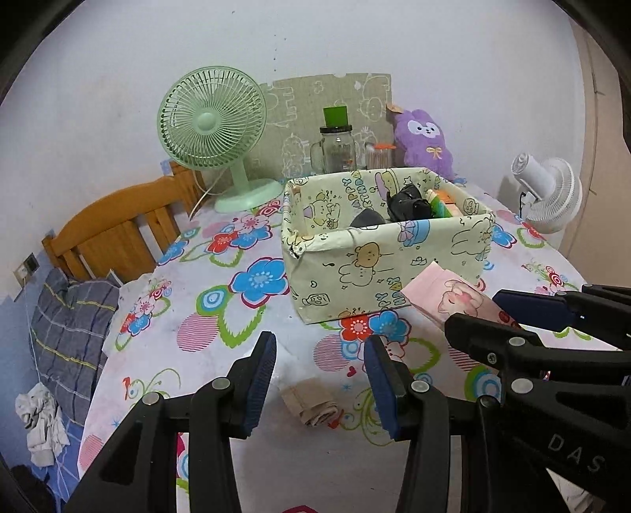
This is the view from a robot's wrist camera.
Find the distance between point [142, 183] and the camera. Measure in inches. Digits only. 22.3
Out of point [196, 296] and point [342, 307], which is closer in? point [342, 307]
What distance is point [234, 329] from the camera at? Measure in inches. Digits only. 9.6
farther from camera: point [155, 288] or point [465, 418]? point [155, 288]
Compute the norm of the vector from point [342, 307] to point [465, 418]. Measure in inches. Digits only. 6.3
